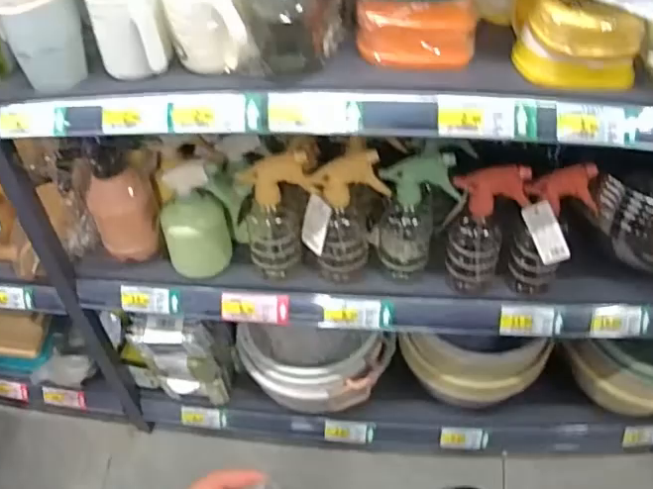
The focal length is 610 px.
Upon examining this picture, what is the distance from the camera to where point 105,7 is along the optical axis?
0.579m

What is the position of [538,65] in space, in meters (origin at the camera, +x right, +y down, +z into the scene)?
(0.224, -0.182, 0.588)

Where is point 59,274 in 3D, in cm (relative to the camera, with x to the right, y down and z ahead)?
(-40.2, 4.7, 85.7)

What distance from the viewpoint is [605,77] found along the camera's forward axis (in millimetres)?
588

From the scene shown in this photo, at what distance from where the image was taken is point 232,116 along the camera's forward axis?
0.613 metres

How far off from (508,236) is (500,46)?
26.3cm

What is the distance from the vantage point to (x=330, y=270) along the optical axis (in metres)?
0.846

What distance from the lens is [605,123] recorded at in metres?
0.583

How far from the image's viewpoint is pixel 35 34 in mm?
582

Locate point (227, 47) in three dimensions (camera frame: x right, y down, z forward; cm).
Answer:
(-9.7, -20.2, 59.3)

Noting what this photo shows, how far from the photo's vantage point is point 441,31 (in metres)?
0.594

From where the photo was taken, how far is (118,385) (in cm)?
112.3

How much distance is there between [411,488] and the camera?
3.548 ft
